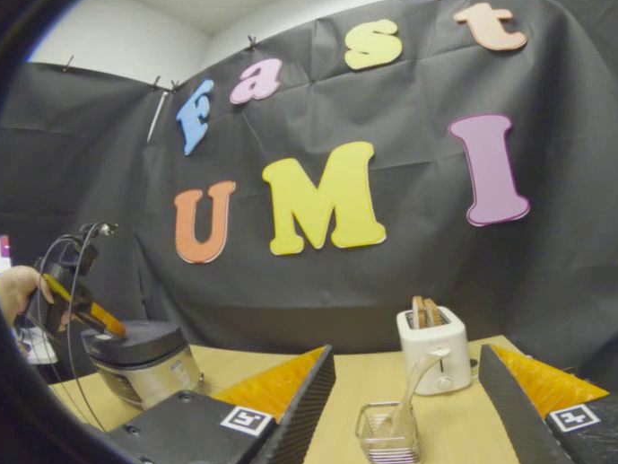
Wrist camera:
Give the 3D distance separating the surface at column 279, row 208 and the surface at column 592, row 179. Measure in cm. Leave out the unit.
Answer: 85.4
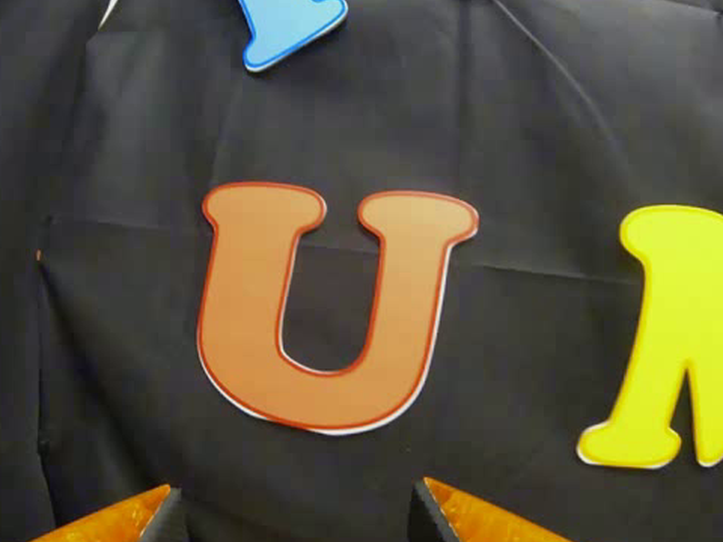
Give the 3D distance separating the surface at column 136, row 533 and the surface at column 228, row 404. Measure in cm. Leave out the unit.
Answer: 40.5
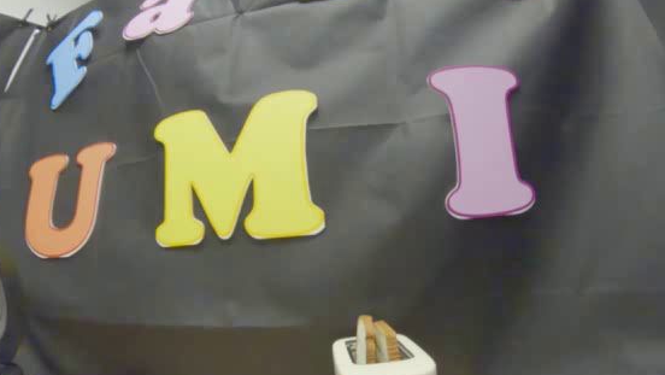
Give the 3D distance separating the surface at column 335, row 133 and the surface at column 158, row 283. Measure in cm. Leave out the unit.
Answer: 46.7
